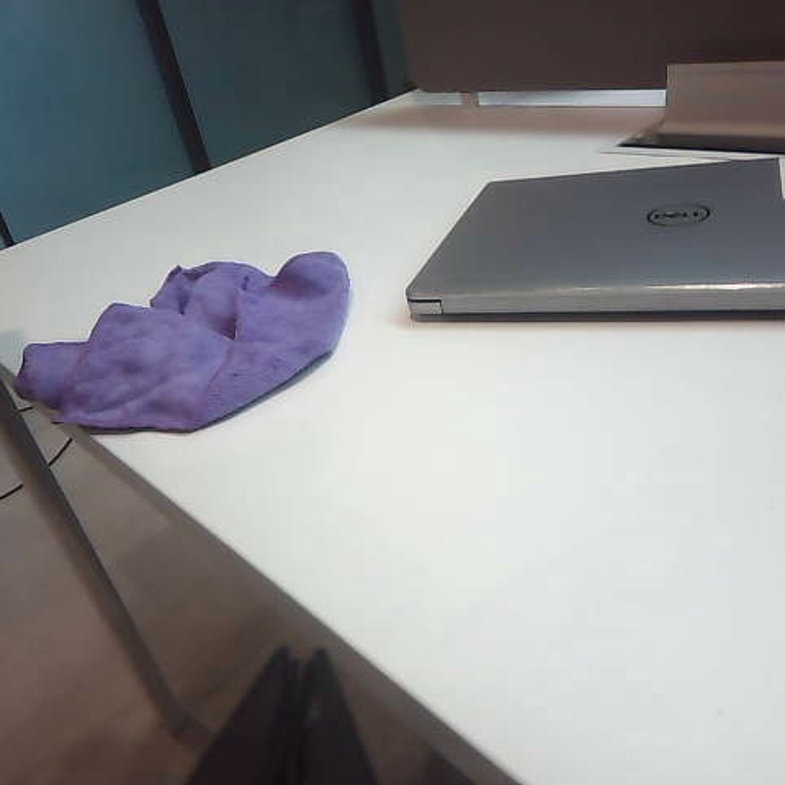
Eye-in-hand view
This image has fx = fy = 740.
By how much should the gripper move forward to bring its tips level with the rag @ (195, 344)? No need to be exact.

About 14 inches.

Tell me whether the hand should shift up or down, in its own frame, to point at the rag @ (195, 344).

Down.

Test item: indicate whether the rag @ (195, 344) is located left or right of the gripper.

Left.

